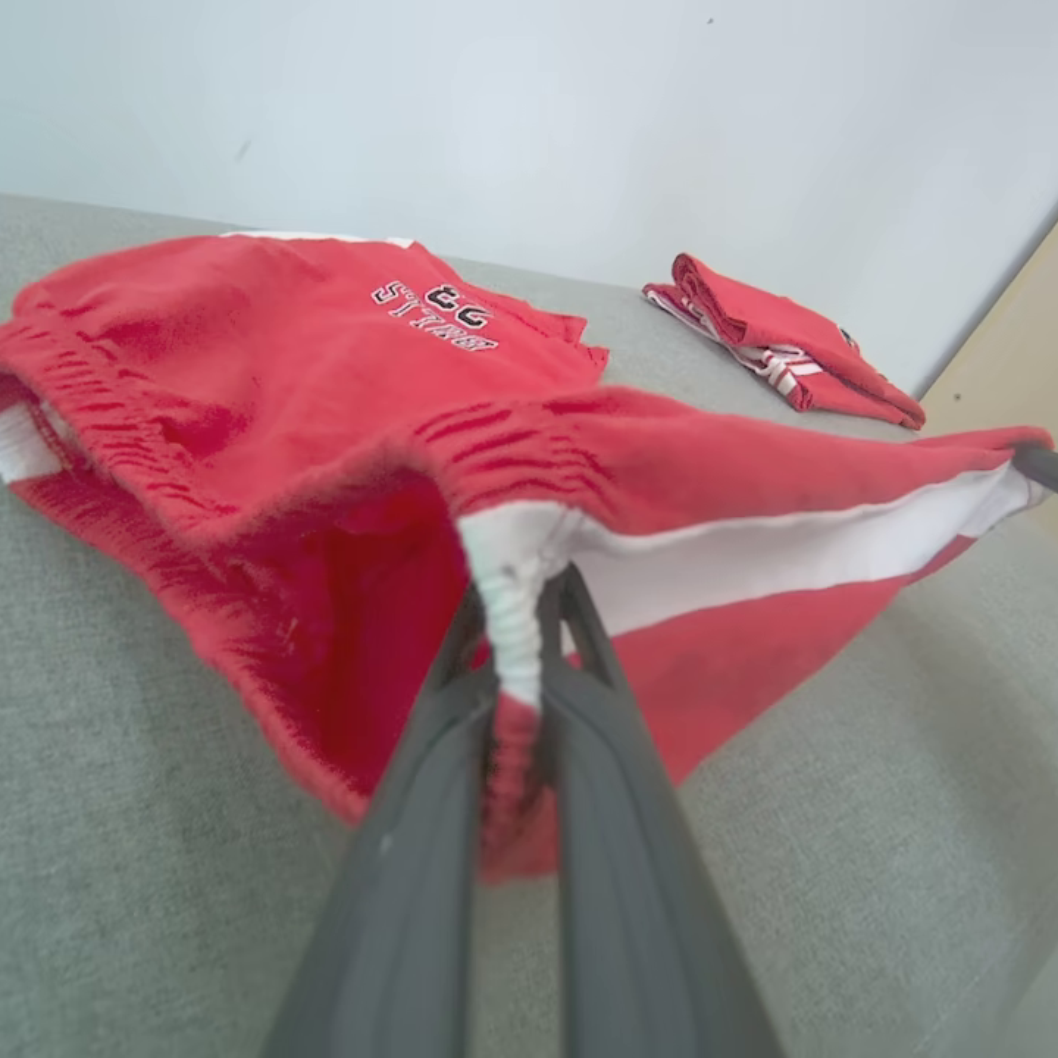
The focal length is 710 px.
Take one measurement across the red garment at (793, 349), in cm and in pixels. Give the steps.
Physical span ≈ 20.7 cm
Endpoints: (674, 261), (891, 422)
Apparent span = √((891 − 674)² + (422 − 261)²) = 270 px
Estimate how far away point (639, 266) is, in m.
0.801
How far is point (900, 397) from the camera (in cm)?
55.4
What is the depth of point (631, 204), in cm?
74.1
